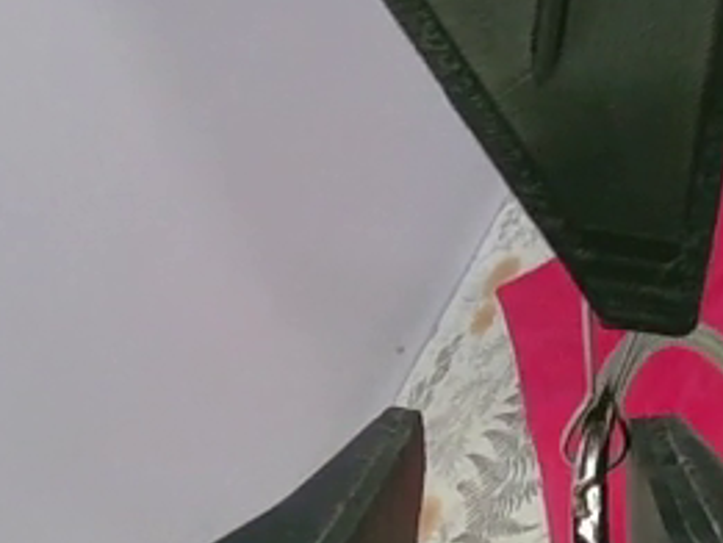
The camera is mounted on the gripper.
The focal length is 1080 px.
Q: Depth estimate for the surface at <134, 206>, please.
A: It's 79.3 cm away.
Q: Now find how far the surface at <134, 206> is from the surface at <383, 81>.
A: Close to 23.3 cm.
Q: The surface at <383, 81> — depth?
A: Maybe 89.9 cm.
Q: From this vantage point, how far off is the surface at <286, 187>?
A: About 85.1 cm from the camera.
Q: distance from the surface at <286, 187> to the surface at <441, 170>?
A: ~14.4 cm
Q: Is the separation between the surface at <31, 378> and the camera under 100 cm? Reply YES or NO.
A: YES.
Q: Depth reading at the surface at <441, 170>?
A: It's about 92.2 cm away.
Q: Give the 3D distance separating the surface at <31, 378> and the surface at <574, 234>.
A: 67.3 cm
